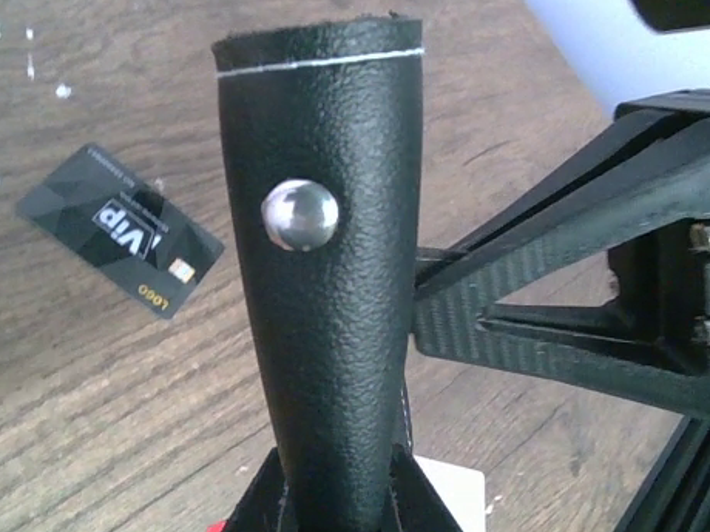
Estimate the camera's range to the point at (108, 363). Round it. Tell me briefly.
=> From the viewpoint of this photo, the point at (108, 363) is 0.26 m away.
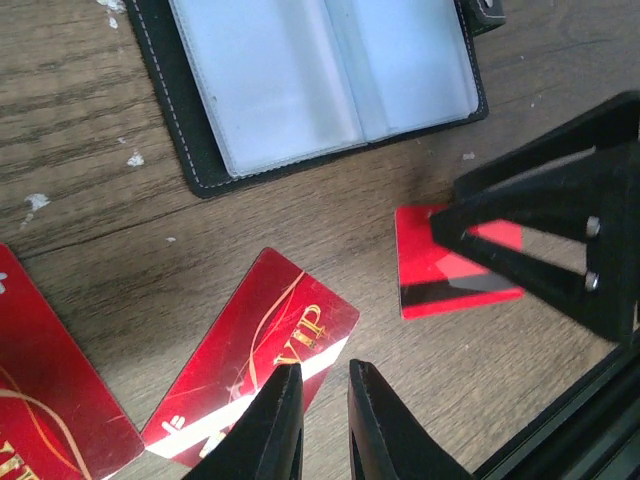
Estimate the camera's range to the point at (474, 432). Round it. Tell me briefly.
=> From the viewpoint of this photo, the point at (474, 432) is 0.21 m away.
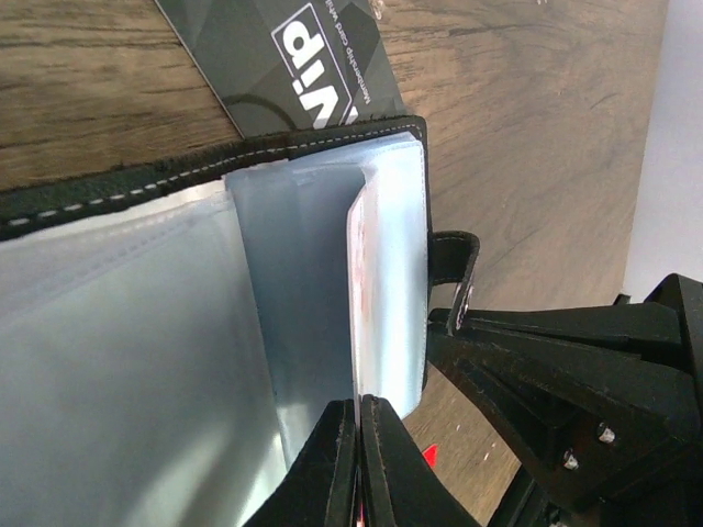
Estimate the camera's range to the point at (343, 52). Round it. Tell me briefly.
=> From the viewpoint of this photo, the point at (343, 52) is 0.11 m away.
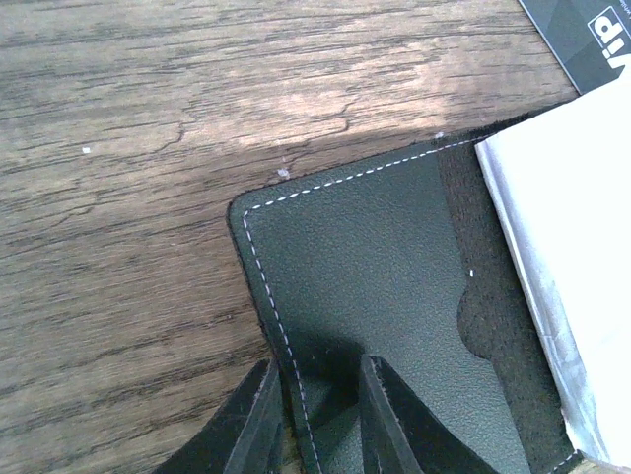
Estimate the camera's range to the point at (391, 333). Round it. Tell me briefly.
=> From the viewpoint of this photo, the point at (391, 333) is 0.11 m away.
